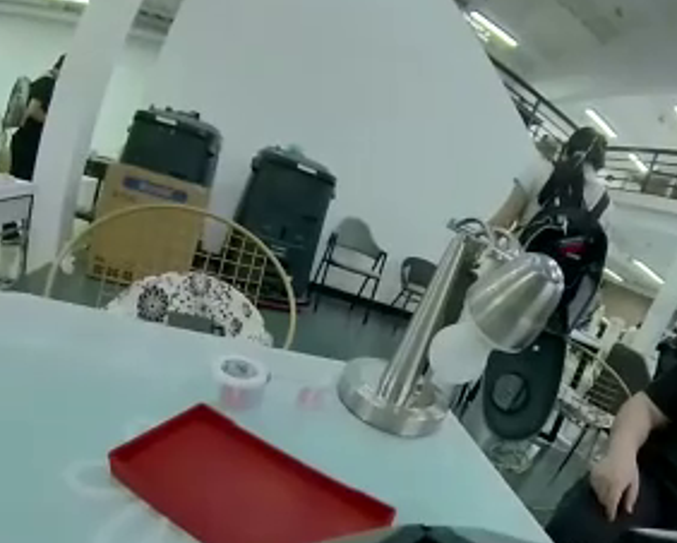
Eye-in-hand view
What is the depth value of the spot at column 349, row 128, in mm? 3057 mm.
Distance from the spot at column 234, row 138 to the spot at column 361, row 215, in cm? 120 cm.
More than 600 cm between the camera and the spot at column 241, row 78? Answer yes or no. No.
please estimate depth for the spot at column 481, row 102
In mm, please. 3240 mm.
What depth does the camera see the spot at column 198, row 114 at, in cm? 270 cm.
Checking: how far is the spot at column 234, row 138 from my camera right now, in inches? 114 in.
